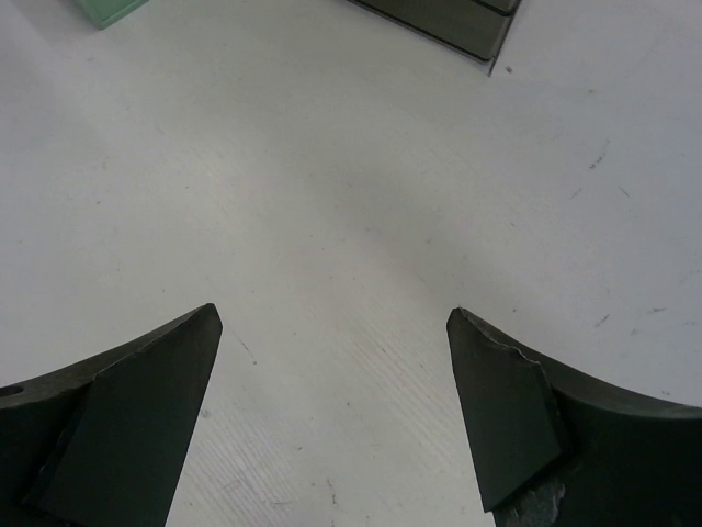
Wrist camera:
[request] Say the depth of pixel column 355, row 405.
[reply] 11.8 in
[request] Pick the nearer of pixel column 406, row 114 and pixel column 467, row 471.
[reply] pixel column 467, row 471
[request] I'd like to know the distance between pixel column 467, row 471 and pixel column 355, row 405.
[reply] 3.4 in
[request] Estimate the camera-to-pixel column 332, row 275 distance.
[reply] 12.8 in
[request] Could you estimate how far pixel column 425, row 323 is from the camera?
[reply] 12.4 in
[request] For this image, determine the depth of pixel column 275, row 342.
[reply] 12.3 in
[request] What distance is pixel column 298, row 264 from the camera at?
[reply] 12.9 in
